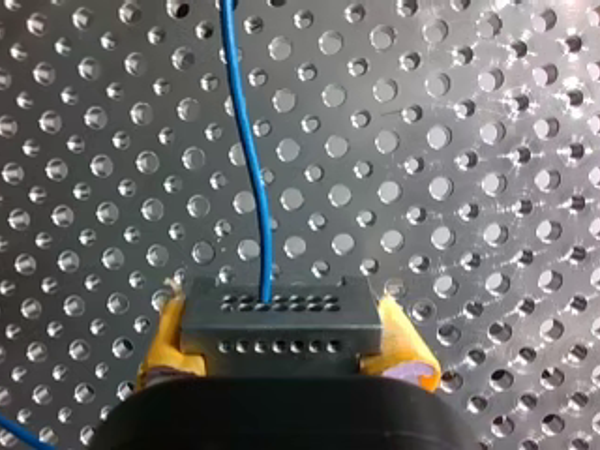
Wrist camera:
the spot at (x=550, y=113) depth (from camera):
226 mm
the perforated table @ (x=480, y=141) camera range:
229 mm
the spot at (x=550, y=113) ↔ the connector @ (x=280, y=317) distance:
162 mm
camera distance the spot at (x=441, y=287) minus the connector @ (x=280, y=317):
121 mm
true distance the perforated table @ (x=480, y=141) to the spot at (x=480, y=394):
104 mm
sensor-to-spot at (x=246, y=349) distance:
114 mm
